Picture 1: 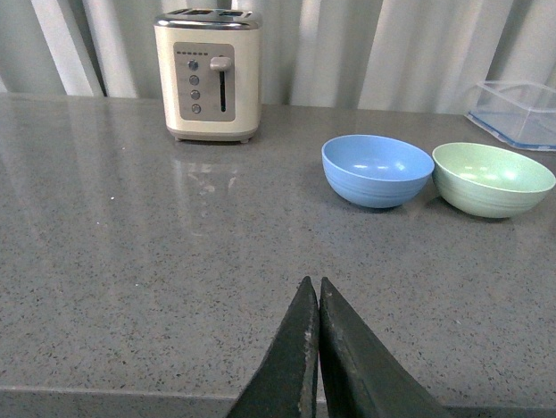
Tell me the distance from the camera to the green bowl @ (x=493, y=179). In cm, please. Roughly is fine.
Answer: 46 cm
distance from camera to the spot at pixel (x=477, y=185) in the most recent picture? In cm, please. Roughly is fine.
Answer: 37 cm
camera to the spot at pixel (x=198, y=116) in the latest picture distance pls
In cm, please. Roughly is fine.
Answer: 54 cm
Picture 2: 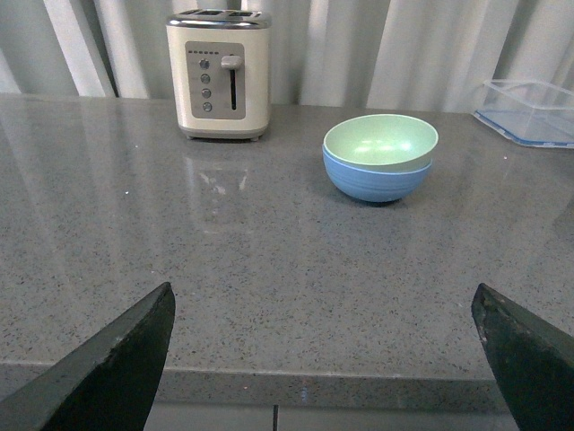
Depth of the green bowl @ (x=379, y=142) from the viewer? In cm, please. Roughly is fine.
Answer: 49 cm
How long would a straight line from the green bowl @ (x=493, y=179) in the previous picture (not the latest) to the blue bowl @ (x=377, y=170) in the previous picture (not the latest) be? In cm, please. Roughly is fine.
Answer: 15 cm
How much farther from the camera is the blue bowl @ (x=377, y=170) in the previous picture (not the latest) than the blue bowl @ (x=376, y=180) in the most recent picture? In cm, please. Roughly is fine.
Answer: 8 cm
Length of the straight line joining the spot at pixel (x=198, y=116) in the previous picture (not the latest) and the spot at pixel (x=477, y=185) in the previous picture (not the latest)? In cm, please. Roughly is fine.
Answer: 39 cm
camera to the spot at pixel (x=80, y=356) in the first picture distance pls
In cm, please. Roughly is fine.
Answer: 24 cm
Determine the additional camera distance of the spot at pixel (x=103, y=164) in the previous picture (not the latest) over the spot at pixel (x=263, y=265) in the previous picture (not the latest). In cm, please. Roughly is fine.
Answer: 17 cm
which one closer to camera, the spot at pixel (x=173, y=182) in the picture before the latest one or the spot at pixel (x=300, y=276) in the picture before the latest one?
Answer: the spot at pixel (x=300, y=276) in the picture before the latest one
